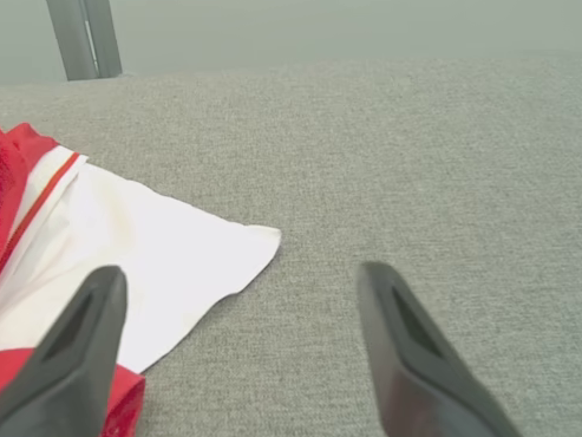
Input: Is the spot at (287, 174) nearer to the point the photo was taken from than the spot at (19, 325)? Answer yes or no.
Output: No
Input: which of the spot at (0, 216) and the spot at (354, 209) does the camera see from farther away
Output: The spot at (354, 209)
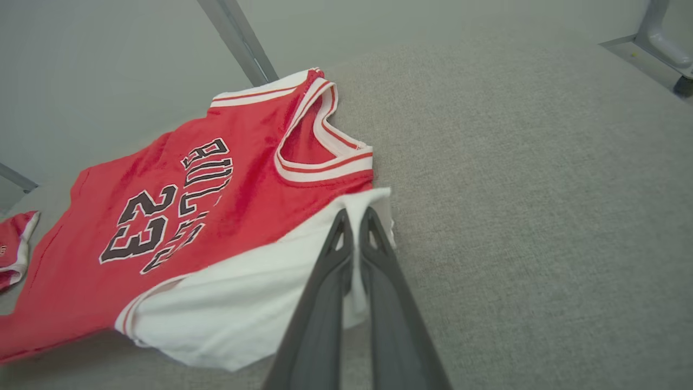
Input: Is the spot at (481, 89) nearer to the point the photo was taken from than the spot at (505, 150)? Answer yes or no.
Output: No
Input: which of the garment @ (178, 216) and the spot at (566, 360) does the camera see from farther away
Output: The garment @ (178, 216)
